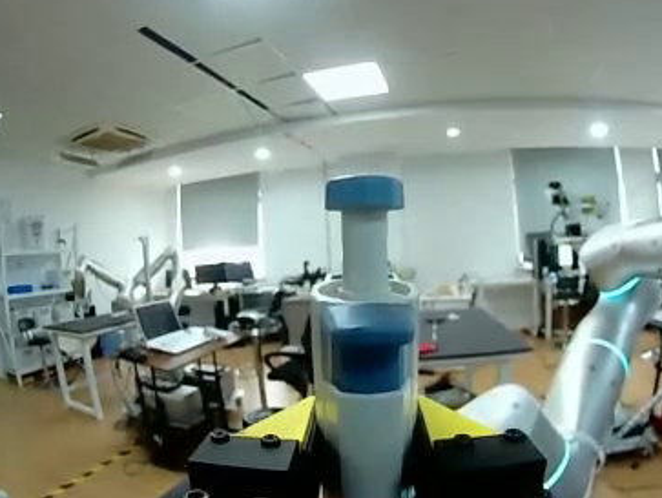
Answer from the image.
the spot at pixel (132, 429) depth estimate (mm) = 2446
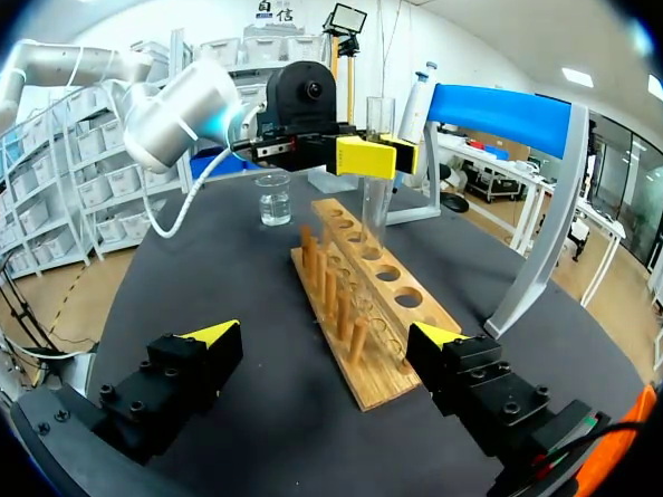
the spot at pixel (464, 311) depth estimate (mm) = 254
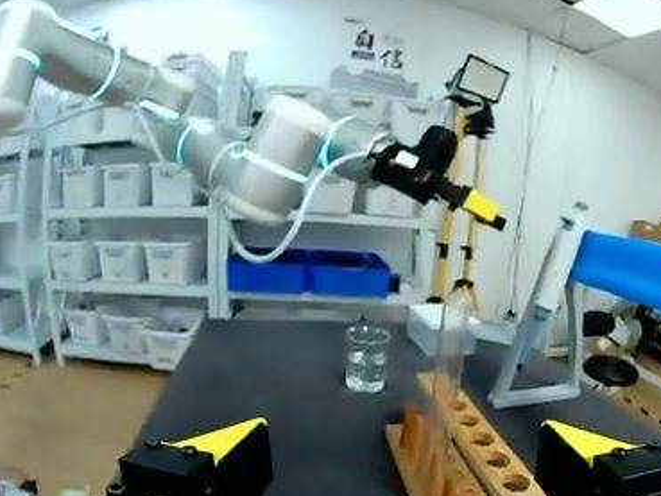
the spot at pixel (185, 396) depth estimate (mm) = 477
